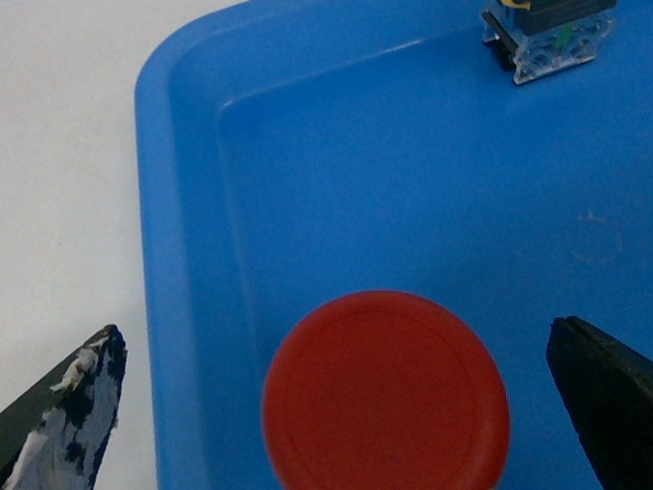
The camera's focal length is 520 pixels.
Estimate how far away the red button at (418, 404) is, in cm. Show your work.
True size: about 3.8 cm
Edges: (262, 404), (507, 404)
Apparent size = 507 - 262 = 245 px
Depth = focal length * true size / apparent size = 520 * 3.8 / 245 = 8.1 cm
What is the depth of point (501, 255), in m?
0.17
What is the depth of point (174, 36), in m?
0.21
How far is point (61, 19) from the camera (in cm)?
28.9
